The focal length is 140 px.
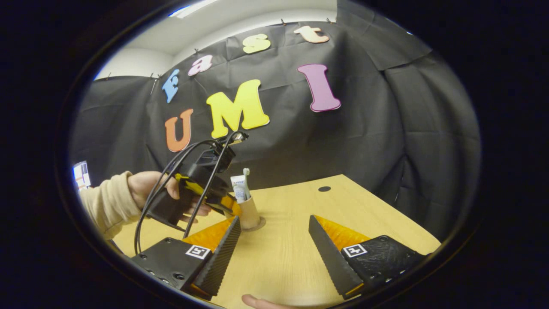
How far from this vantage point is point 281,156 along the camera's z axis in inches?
26.64

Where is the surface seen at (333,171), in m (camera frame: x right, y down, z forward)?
(0.293, 0.081, 0.652)

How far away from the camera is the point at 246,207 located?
1.141 feet

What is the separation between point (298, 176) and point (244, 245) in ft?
1.572

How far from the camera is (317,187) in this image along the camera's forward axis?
1.904 ft

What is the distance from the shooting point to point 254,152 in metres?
0.693

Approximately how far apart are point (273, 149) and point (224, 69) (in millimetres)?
719

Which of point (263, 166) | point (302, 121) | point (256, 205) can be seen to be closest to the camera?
point (256, 205)

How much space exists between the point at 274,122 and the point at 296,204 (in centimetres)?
43.2

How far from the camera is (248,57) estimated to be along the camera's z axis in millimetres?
667

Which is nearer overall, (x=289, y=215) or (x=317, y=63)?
(x=289, y=215)

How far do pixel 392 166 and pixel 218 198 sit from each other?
0.820 meters

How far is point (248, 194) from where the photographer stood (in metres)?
0.385

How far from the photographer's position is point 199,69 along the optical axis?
2.396ft

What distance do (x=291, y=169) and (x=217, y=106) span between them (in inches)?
23.45

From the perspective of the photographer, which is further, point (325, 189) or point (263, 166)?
point (263, 166)

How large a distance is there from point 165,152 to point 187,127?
33.3 centimetres

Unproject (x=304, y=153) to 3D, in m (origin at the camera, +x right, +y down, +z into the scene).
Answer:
(0.137, -0.024, 0.656)

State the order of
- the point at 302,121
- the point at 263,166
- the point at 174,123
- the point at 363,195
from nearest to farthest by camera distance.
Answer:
the point at 363,195 < the point at 302,121 < the point at 263,166 < the point at 174,123

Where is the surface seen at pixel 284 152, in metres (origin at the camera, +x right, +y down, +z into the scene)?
(0.040, -0.029, 0.670)

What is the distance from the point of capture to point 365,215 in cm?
28.5

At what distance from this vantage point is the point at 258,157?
27.39 inches

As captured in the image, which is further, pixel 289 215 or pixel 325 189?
pixel 325 189
